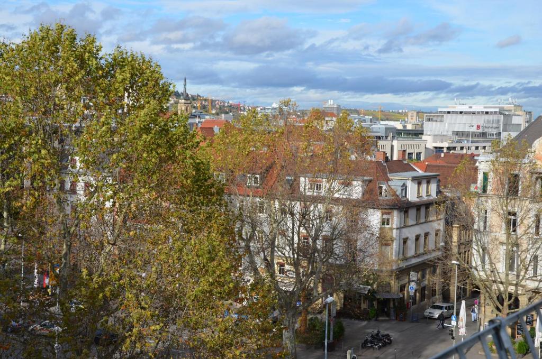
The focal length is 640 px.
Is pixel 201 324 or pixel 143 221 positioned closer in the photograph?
pixel 201 324

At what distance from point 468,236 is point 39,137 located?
56.2 m

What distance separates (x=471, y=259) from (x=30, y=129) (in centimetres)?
4177

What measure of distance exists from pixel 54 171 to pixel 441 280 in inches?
1457

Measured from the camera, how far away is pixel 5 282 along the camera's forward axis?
1938 centimetres

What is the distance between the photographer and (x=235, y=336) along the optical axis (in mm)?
22922

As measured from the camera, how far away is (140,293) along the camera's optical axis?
2183 centimetres

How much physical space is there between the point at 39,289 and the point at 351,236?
31687 mm

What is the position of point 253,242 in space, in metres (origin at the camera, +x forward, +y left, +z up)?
(40.09, 1.08, -3.98)

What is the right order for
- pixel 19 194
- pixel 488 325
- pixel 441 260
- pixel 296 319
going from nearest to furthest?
pixel 488 325 → pixel 19 194 → pixel 296 319 → pixel 441 260

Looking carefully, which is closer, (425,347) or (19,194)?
(19,194)

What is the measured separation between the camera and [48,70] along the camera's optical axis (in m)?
24.1

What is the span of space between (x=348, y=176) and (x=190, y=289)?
70.9ft

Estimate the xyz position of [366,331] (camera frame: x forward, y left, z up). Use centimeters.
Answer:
(5291, -785, -1259)

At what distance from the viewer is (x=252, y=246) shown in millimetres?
40875

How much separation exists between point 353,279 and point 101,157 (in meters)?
28.3

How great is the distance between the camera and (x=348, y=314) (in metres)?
57.6

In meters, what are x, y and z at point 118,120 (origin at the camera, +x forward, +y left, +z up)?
(24.47, 5.83, 2.24)

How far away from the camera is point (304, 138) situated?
39.9 m

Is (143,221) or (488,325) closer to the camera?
(488,325)

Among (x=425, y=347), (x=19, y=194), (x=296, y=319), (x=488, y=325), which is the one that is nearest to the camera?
(x=488, y=325)

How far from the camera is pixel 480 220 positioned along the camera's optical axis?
4850 cm

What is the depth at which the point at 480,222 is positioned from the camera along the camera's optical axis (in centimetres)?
5031
